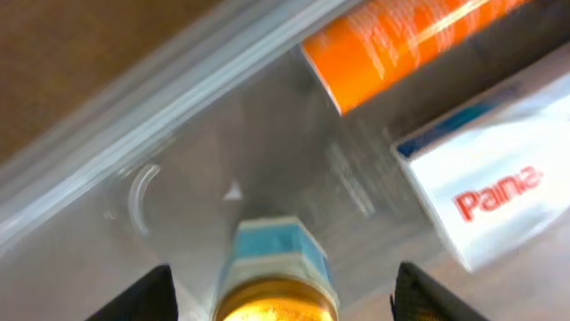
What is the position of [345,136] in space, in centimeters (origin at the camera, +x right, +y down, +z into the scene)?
(2.5, -1.0, 15.4)

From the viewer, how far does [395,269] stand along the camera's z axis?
0.17 meters

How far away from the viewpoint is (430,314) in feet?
0.24

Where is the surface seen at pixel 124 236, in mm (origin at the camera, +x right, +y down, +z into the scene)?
(-69, 33, 163)

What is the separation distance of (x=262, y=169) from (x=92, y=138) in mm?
70

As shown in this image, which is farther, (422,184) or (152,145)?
(152,145)

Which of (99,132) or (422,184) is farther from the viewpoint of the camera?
(99,132)

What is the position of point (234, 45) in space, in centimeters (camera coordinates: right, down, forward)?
(-1.9, -4.4, 14.3)

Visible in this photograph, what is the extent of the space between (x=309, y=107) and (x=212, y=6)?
53 mm

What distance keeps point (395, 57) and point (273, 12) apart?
0.05 meters

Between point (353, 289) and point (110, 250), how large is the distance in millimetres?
110

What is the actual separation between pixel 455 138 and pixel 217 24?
9.5cm

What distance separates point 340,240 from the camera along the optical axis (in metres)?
0.17

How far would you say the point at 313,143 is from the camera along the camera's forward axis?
154 mm

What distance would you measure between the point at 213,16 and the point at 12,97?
0.279 ft

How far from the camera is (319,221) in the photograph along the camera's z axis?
164 mm

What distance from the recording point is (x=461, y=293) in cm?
17.7

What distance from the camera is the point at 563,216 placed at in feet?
0.55

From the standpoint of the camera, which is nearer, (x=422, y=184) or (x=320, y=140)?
(x=422, y=184)

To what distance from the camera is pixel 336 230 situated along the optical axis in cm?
16.5

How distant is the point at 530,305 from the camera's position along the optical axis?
179mm
